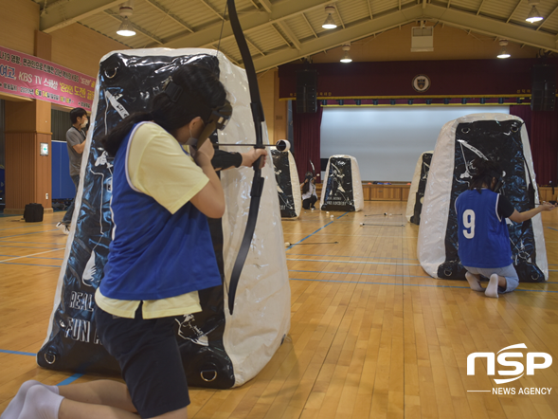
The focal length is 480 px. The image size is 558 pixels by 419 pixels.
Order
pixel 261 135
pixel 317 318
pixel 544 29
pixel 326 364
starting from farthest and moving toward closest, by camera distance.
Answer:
pixel 544 29, pixel 317 318, pixel 326 364, pixel 261 135

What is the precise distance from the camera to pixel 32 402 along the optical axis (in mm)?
1278

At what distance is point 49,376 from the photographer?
79.8 inches

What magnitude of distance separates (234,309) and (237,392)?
0.33m

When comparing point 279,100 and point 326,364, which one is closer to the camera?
point 326,364

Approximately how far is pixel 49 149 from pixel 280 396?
31.6ft

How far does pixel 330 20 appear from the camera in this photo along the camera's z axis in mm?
11551

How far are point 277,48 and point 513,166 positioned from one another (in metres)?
11.8

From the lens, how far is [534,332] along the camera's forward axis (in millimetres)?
2649

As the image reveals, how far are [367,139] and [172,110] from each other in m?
16.1

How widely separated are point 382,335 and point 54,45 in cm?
957

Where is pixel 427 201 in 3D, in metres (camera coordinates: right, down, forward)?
(1.31, -0.07, 4.25)

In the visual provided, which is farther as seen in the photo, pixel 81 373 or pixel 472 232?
pixel 472 232

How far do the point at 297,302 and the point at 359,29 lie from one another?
12.7 metres

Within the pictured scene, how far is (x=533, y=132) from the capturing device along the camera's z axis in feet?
50.0

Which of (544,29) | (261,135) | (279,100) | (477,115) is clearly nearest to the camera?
(261,135)

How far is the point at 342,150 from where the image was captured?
17.1 meters

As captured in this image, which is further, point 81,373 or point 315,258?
point 315,258

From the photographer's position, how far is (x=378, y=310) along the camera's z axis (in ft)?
10.3

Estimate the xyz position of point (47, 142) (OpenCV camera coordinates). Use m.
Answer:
(-4.77, -1.38, 9.95)

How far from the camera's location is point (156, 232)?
118 centimetres

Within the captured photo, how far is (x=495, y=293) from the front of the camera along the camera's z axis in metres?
3.43

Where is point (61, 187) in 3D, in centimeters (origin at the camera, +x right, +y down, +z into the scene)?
(-491, -50, 1088)
